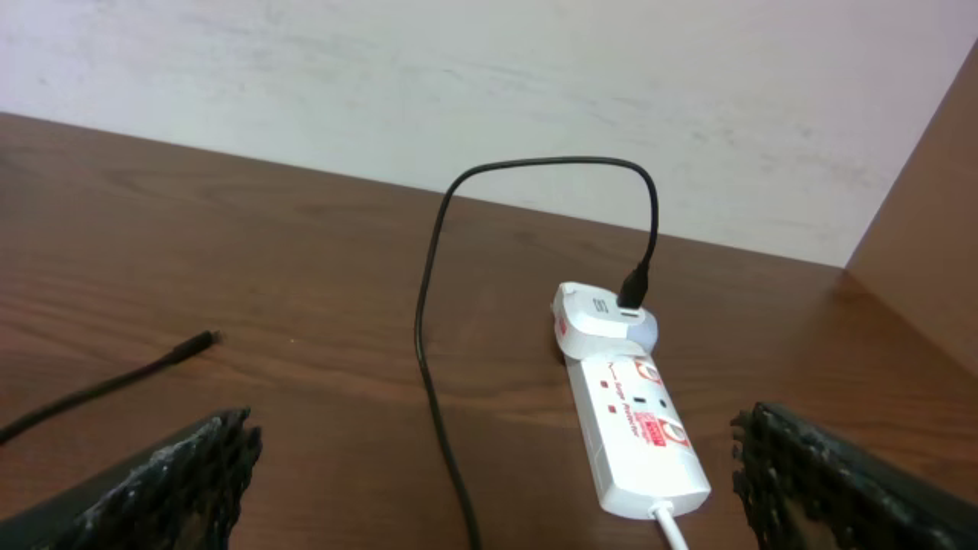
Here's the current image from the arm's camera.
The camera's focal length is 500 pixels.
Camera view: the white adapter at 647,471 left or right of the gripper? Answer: right
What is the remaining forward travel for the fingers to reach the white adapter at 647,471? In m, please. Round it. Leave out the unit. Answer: 0.14
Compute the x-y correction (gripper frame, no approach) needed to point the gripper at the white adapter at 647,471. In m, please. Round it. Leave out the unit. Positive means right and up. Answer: [0.09, -0.15]
